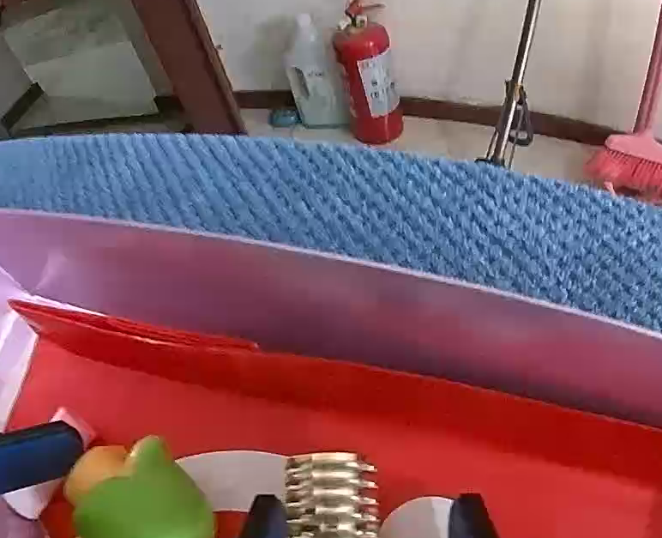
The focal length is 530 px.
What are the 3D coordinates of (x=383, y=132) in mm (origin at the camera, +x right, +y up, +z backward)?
(124, 338, -1263)

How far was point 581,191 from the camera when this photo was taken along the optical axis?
19.7 centimetres

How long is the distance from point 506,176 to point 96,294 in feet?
0.55

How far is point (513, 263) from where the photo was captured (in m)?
0.18

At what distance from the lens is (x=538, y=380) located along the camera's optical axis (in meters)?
0.12

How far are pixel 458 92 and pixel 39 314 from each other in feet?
4.01

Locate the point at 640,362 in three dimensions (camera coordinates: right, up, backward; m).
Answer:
(0.064, -0.017, -0.094)

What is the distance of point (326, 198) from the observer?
0.22 meters

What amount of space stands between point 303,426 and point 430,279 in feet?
0.25

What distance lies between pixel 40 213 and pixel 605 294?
19.1cm

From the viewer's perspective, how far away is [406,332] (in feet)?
0.40

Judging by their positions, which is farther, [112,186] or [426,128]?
[426,128]

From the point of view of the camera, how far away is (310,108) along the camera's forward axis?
1328 mm

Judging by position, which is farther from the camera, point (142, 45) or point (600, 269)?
point (142, 45)

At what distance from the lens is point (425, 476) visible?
140 millimetres

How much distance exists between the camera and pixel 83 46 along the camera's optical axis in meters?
2.40

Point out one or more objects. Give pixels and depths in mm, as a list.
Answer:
- gold ridged cylinder [330, 509]: 127 mm

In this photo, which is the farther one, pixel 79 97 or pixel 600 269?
pixel 79 97
